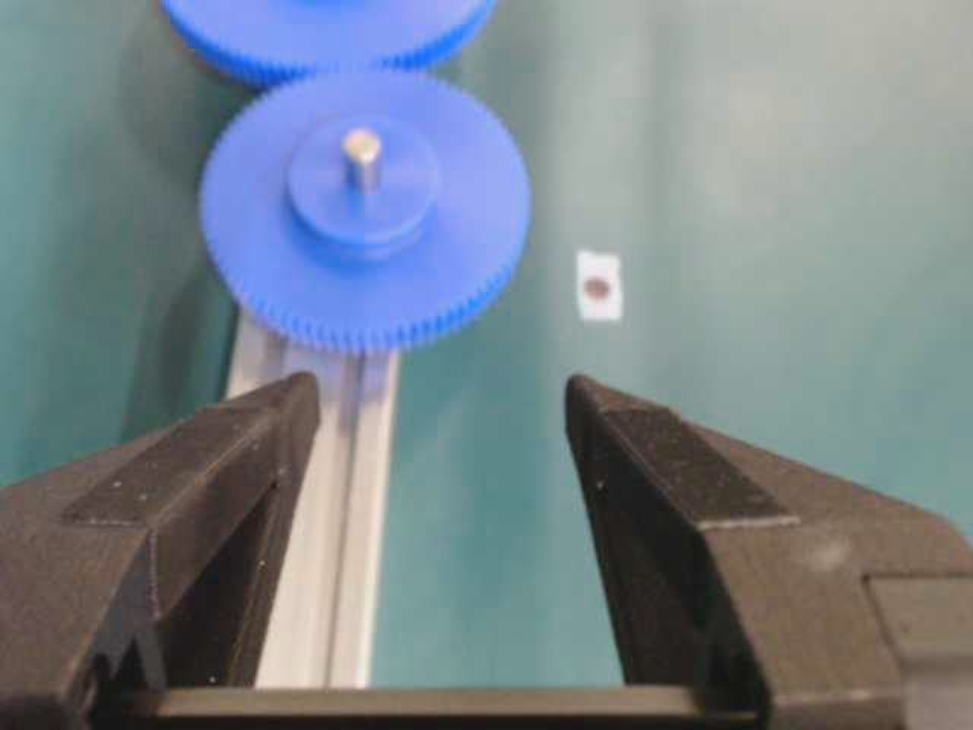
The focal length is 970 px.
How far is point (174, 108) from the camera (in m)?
0.45
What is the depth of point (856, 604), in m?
0.09
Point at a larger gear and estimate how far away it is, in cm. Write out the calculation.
Pixel: (262, 41)
Opposite edges: (187, 42), (465, 42)
Apparent span = 465 - 187 = 278 px
Actual span ≈ 11.9 cm
Depth = focal length · actual span / apparent span = 970 · 11.9 / 278 = 41.5 cm
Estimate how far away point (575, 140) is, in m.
0.45
